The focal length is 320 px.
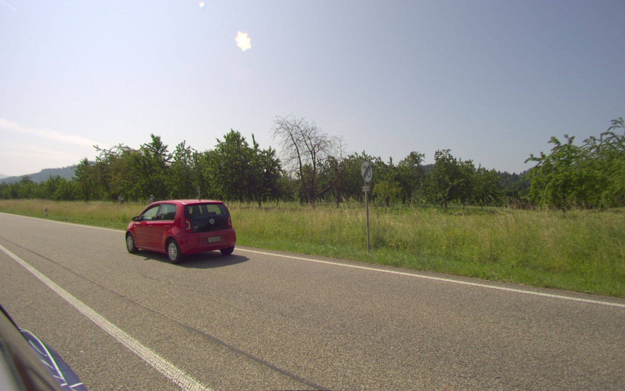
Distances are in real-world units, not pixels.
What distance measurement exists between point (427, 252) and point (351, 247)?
2273 millimetres

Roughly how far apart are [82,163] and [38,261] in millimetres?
58272

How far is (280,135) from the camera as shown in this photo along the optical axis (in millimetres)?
36066

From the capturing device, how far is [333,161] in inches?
1762

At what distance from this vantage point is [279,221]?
23.9ft

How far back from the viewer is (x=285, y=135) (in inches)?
1323

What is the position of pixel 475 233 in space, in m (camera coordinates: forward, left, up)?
(9.26, -4.77, -1.09)

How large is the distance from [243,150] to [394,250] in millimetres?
23275

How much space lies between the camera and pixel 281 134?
118ft

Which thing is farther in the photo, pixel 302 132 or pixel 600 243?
pixel 302 132

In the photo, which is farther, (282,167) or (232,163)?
(282,167)

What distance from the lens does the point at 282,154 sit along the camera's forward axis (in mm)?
35157

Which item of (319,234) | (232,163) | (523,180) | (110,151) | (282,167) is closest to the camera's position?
(319,234)

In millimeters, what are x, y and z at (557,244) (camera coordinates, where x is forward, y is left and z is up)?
(7198, -5526, -1081)

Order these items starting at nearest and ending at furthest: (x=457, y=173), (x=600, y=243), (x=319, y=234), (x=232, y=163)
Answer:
(x=600, y=243)
(x=319, y=234)
(x=232, y=163)
(x=457, y=173)

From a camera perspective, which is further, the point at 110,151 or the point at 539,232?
the point at 110,151

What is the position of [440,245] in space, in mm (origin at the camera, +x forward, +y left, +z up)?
(8659, -3547, -1325)

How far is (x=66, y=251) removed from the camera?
9.63 metres

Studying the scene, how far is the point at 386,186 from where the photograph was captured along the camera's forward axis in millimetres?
33830

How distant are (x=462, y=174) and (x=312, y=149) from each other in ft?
57.2

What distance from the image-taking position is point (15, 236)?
14393mm

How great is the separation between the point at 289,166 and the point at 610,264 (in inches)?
1128

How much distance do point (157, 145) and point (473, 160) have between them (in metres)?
41.1
